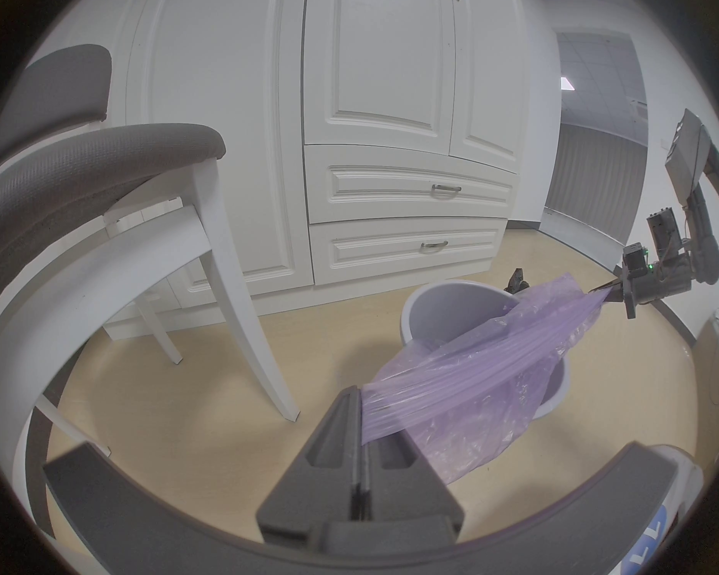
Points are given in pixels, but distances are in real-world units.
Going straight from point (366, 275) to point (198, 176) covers 0.532 meters.
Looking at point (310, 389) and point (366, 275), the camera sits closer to point (310, 389).
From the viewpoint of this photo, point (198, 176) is 0.107 meters away.
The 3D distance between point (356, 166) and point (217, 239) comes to 0.393 meters.
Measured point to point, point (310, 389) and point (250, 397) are 0.134 meters apart.
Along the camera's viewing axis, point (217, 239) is 0.141 meters out.
